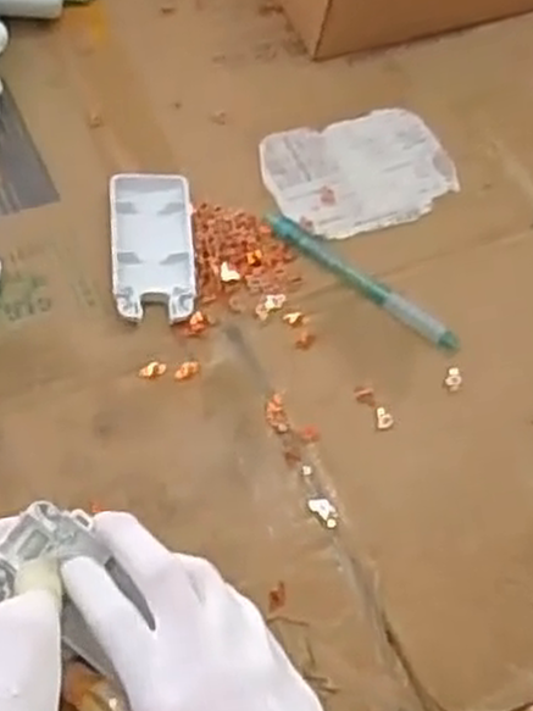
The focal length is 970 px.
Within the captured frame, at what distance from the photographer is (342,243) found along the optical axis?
57.7cm

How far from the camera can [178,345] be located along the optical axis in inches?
20.51

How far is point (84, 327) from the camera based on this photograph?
51.8cm

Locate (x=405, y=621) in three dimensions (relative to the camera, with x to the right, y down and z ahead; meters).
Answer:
(0.065, 0.128, 0.479)

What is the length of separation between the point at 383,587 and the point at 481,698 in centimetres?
6.5

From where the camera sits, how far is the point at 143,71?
2.013ft

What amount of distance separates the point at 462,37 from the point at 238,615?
43.3 cm

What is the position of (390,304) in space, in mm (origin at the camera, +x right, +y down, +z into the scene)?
(67, -28, 554)

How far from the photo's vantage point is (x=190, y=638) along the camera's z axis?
39.5 cm

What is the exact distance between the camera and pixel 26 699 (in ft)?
1.19

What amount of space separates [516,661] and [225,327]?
220 mm

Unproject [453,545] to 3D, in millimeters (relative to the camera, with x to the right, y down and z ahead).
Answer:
(91, 95, 500)

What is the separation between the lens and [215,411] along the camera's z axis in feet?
1.66

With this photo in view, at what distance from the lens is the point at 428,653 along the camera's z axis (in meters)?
0.47

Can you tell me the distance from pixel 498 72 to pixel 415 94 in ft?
0.20

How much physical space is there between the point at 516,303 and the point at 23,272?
280 millimetres

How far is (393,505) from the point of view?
505 mm
